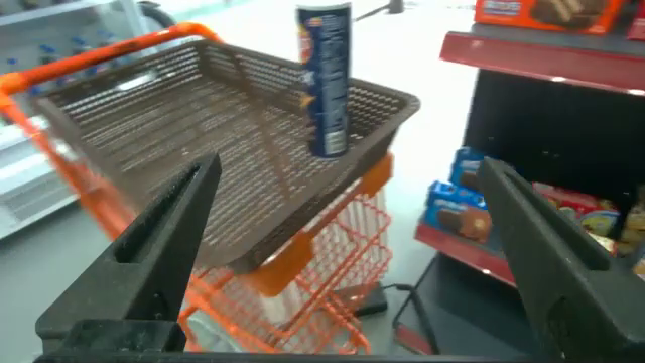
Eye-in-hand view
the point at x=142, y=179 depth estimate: 46.6 centimeters
